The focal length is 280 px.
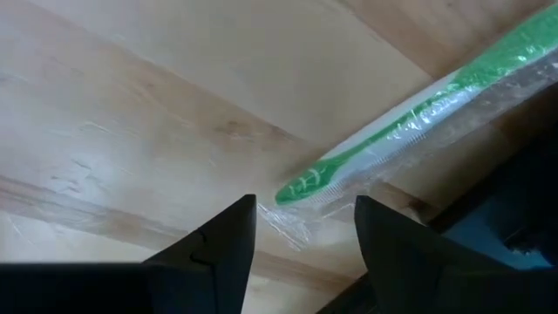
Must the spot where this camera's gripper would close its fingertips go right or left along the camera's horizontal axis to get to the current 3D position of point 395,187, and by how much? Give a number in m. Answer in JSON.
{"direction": "right", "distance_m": 0.039}

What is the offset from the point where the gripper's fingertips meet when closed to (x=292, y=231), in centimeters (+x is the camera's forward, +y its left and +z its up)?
(2.8, 0.4, -1.7)

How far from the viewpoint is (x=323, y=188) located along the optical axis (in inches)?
4.52

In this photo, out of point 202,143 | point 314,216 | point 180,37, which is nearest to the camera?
point 180,37

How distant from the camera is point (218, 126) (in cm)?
10.0

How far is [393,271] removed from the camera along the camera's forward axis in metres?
0.076

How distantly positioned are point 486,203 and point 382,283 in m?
0.065

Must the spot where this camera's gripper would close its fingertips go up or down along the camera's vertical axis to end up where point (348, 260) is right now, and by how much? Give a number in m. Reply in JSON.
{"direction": "down", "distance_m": 0.037}

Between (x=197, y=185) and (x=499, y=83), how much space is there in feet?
0.373

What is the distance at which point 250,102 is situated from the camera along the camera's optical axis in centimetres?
9.6

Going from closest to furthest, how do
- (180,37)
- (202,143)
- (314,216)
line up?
(180,37) < (202,143) < (314,216)

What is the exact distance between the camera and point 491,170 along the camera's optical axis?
11.8 cm

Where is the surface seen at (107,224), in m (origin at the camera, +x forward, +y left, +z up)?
(0.122, 0.074, -0.029)

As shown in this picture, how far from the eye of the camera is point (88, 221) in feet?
0.393

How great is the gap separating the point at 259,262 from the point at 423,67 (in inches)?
4.61

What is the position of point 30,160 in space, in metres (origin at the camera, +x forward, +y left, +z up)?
(0.100, 0.089, 0.000)

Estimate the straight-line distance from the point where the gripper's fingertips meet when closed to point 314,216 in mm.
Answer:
24

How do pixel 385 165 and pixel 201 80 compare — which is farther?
pixel 385 165

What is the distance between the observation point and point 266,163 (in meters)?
0.112

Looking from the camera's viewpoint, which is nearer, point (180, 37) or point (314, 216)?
point (180, 37)

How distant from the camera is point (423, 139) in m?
0.105

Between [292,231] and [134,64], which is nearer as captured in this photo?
[134,64]

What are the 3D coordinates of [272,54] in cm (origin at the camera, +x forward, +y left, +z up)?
(8.8, 0.2, 3.2)

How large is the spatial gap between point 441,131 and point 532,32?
0.039m

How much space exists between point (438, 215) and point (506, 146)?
0.040m

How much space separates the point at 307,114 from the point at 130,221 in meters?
0.089

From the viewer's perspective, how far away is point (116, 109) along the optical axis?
93 millimetres
